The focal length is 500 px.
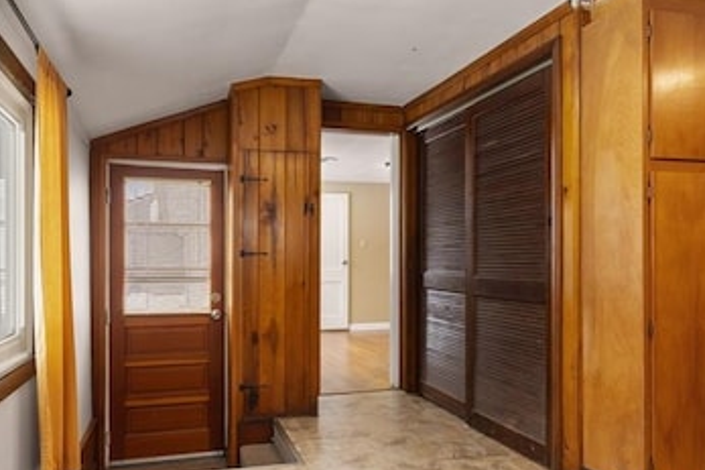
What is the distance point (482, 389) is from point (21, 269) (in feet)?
8.85

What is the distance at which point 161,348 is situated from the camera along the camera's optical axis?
373cm

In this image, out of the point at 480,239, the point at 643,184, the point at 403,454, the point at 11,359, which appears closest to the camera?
the point at 11,359

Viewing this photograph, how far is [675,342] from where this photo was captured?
2.23 metres

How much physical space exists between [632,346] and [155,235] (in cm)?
320

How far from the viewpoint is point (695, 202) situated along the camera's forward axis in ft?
7.57

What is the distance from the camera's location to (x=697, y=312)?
228 centimetres

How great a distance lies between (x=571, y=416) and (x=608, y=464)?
0.27 metres

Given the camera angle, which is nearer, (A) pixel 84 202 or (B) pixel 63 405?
(B) pixel 63 405

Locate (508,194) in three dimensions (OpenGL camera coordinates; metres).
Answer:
(0.91, 0.22, -3.10)

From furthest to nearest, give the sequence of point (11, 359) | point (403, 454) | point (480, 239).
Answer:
point (480, 239)
point (403, 454)
point (11, 359)

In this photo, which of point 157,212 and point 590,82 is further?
point 157,212

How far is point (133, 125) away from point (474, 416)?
3170 millimetres

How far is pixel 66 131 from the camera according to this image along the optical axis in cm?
244

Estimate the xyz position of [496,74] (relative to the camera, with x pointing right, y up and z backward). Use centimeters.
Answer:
(82, 92, -313)

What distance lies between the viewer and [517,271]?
2988mm

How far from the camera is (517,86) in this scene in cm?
304

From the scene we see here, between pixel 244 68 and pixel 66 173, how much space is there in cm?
131

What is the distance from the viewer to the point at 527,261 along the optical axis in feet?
9.56

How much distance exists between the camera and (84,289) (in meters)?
3.31

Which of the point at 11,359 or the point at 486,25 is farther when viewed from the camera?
the point at 486,25

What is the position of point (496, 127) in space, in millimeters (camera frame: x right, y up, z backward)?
(860, 639, -3229)

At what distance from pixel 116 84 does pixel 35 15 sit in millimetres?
931
